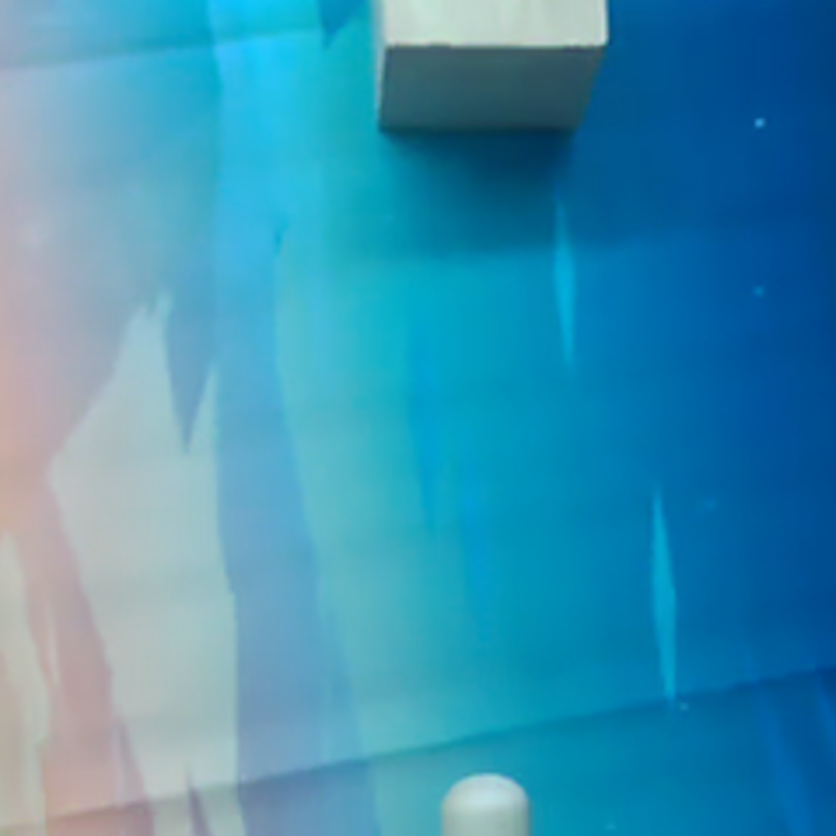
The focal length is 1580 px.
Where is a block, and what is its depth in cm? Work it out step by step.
Position in the image: (487, 40)
Edge pixels: (379, 54), (603, 54)
Size in the image = 603 − 379 = 224 px
Physical size ≈ 5.9 cm
Distance from the camera = focal length × physical size ÷ size in the image = 1580 × 5.9 ÷ 224 = 41.6 cm
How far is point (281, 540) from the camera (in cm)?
44.9
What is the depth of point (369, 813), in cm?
44.3
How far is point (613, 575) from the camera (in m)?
0.46
